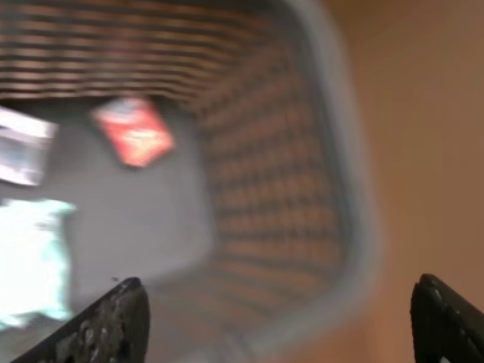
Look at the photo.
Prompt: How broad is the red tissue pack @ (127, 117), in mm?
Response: approx. 64 millimetres

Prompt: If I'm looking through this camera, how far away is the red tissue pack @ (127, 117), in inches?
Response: approx. 19.0 inches

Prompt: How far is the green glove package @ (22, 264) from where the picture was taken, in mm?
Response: approx. 405 millimetres

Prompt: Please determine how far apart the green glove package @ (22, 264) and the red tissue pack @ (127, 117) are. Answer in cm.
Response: approx. 19.0 centimetres

